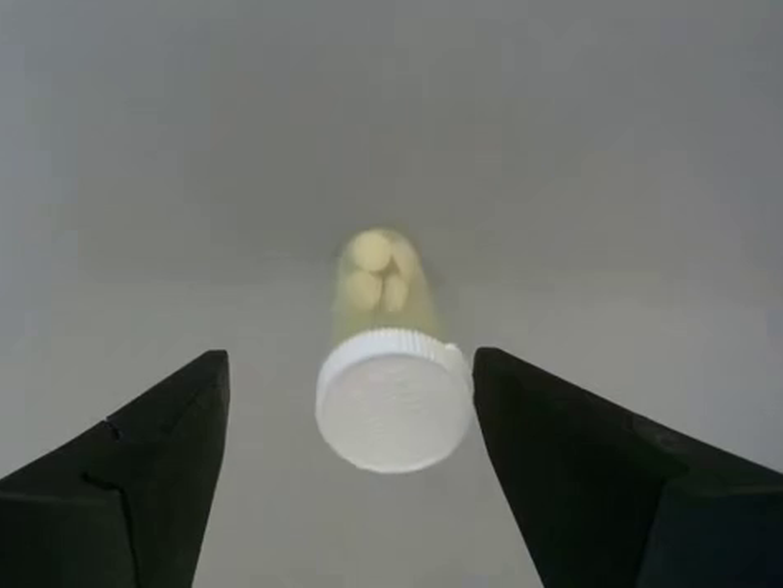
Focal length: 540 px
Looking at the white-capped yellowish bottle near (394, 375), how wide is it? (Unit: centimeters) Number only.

2.1

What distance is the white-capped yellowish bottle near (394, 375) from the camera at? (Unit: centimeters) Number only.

8.7

